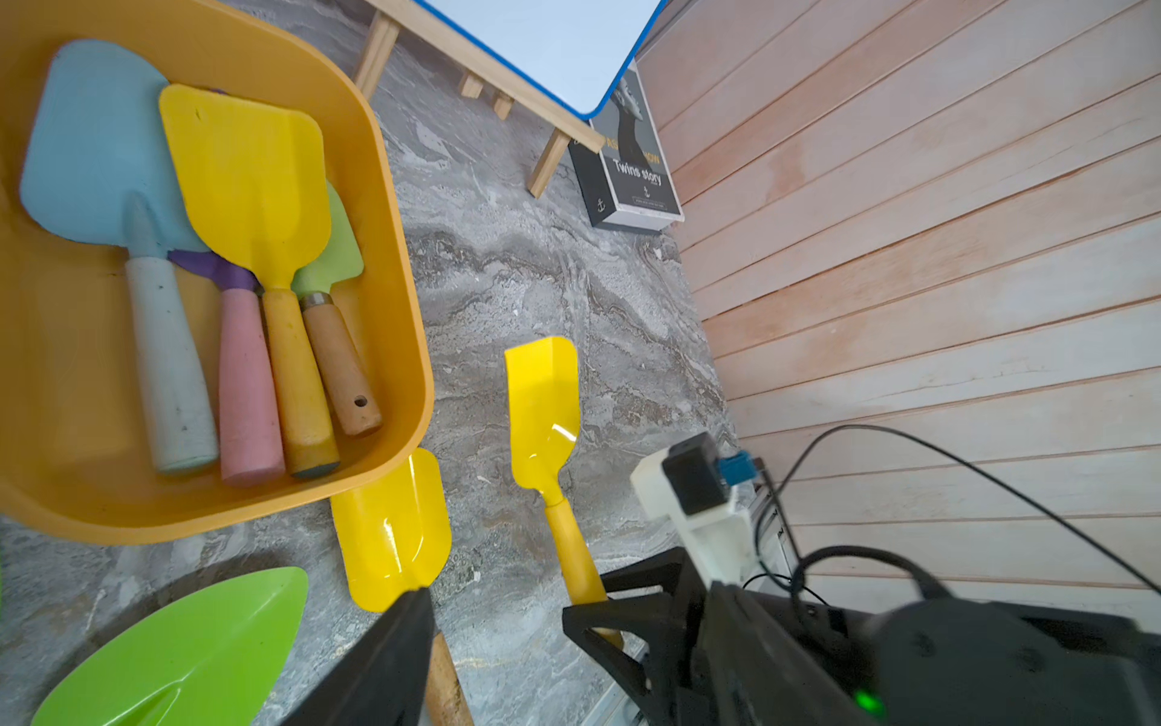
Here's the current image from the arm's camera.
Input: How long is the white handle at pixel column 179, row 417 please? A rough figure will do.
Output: 10 centimetres
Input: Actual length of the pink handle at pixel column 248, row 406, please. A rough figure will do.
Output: 10 centimetres
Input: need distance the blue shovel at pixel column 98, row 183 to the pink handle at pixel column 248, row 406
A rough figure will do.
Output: 12 centimetres
